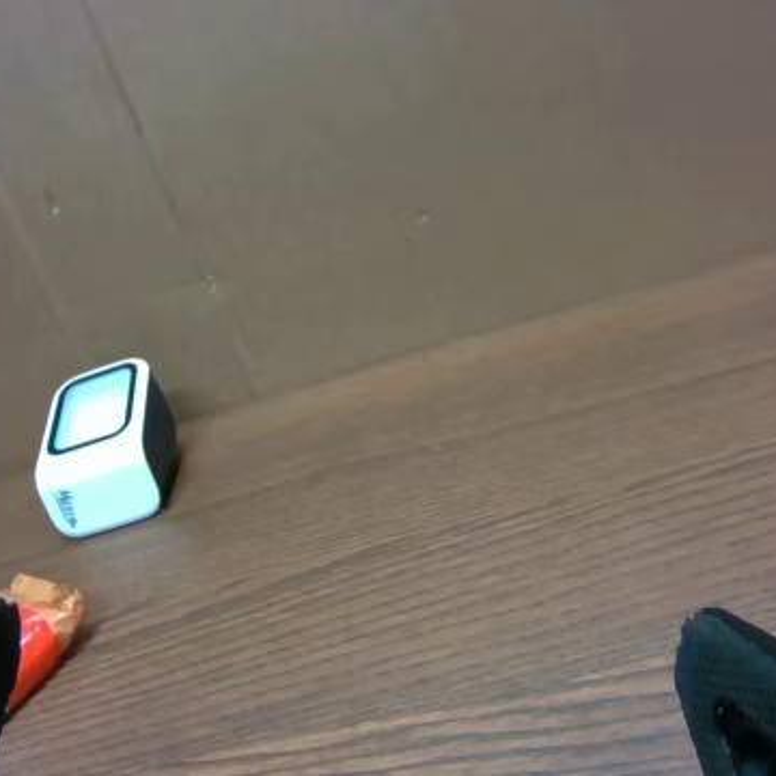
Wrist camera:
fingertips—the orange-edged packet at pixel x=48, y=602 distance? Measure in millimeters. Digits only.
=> 403
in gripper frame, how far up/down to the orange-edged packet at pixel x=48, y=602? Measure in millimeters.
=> down: 235
